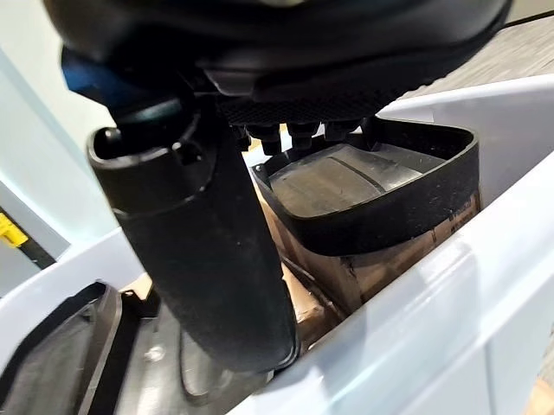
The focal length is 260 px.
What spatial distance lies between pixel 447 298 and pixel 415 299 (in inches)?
0.46

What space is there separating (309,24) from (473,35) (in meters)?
0.031

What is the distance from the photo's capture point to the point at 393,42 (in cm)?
4.8

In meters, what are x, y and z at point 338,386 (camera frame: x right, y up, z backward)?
(0.020, -0.054, -0.082)

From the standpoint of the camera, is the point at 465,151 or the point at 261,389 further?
the point at 465,151

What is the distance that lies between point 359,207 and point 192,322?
99 mm

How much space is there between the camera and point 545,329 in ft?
0.388

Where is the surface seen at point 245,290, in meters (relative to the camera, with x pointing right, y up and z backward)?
(-0.008, -0.020, -0.069)

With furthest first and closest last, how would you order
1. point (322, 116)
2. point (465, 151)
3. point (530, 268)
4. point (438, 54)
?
point (465, 151) → point (530, 268) → point (322, 116) → point (438, 54)

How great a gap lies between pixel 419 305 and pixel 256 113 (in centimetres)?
8.5

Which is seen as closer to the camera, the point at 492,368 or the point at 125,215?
the point at 125,215

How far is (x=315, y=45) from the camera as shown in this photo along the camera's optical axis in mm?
47

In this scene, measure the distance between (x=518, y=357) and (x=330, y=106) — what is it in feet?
0.477

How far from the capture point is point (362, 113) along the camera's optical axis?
0.068 meters

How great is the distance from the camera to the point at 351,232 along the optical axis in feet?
0.477

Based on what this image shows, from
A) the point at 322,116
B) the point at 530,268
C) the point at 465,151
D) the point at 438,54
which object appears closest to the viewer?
the point at 438,54

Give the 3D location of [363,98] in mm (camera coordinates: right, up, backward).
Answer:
(20, 27, -62)

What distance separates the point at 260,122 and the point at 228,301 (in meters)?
0.049

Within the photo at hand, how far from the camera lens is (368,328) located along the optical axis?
0.300ft

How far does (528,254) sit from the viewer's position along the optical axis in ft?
0.335

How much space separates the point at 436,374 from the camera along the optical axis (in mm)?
93

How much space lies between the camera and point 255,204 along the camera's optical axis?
0.069 meters

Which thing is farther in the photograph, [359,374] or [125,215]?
[359,374]
